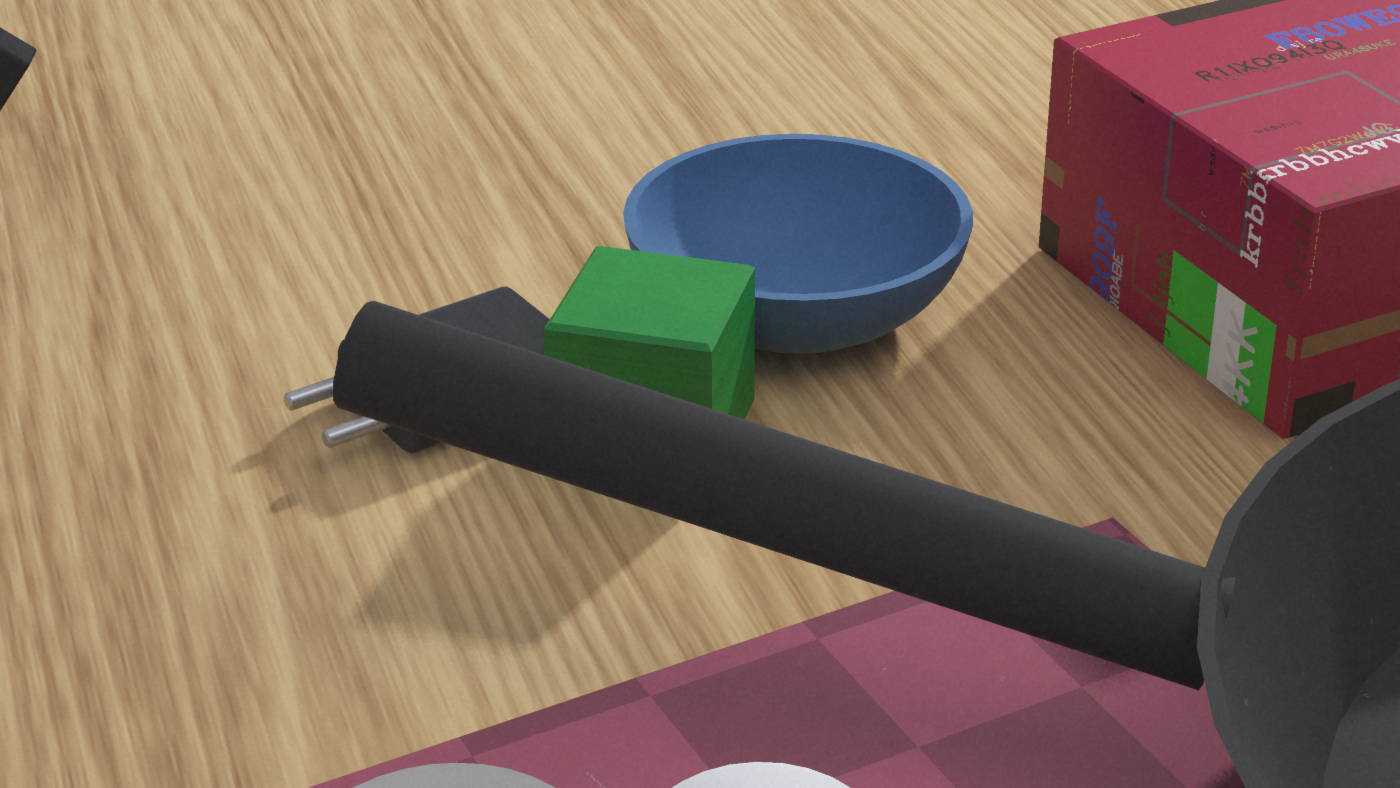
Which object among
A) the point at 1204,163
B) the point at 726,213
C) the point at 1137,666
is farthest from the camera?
the point at 726,213

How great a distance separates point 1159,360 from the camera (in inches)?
24.15

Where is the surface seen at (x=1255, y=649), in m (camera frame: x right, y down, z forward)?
(0.102, 0.047, 0.466)

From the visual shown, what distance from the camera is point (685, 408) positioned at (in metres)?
0.48

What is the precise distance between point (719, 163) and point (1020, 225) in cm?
8.4

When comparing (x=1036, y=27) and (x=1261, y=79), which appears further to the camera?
(x=1036, y=27)

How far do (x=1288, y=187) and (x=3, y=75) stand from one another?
10.84 inches

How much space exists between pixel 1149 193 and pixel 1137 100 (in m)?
0.02

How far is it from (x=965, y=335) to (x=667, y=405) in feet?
0.54

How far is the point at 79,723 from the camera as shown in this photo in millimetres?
501

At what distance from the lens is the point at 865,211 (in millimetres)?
650

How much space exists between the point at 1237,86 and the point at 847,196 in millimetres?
105

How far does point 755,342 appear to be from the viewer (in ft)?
1.97

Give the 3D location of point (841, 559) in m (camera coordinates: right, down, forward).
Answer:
(0.026, 0.031, 0.470)

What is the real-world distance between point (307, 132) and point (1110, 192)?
236mm

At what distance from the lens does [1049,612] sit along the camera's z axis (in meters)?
0.46

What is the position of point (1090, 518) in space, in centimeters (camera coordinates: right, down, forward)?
(8.6, 2.7, 55.8)

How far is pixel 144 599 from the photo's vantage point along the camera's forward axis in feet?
1.75

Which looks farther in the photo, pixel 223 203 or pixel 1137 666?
pixel 223 203

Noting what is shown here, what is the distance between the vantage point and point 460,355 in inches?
18.86

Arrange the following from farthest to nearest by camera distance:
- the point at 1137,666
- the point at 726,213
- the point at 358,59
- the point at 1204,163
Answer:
the point at 358,59, the point at 726,213, the point at 1204,163, the point at 1137,666

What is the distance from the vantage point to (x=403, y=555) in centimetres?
54.8
